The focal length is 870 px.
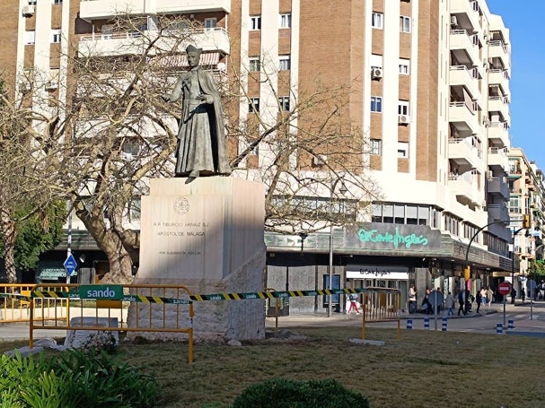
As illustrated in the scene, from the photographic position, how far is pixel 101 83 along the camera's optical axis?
26.8 meters

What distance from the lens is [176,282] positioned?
14477 millimetres

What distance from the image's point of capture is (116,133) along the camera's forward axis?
2583 centimetres

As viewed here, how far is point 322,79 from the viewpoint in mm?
49842

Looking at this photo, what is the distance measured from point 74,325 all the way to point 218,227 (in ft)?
9.29

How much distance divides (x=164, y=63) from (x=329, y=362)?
59.8 feet

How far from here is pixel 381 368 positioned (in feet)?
39.3

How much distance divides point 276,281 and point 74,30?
2026 cm

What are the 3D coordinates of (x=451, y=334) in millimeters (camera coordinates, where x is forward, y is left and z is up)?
(19904, -4087, -2999)

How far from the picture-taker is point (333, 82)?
49.3 m

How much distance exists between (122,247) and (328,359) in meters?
17.3

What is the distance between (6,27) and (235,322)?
46770 mm

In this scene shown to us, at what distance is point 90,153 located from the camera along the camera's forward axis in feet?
87.4

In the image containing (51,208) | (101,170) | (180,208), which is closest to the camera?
(180,208)

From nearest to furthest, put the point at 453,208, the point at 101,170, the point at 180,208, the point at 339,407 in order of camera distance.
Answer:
the point at 339,407 < the point at 180,208 < the point at 101,170 < the point at 453,208

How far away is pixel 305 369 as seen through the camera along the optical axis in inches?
452

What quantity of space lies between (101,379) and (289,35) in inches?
1753

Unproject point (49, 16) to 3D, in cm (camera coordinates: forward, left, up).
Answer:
(5507, 1409, 1187)

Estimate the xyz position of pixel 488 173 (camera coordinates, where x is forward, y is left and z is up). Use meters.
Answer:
(76.99, -19.15, 2.70)

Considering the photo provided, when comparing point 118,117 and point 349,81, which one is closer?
point 118,117

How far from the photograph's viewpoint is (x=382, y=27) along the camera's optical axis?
170ft

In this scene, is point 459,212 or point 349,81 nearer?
point 349,81
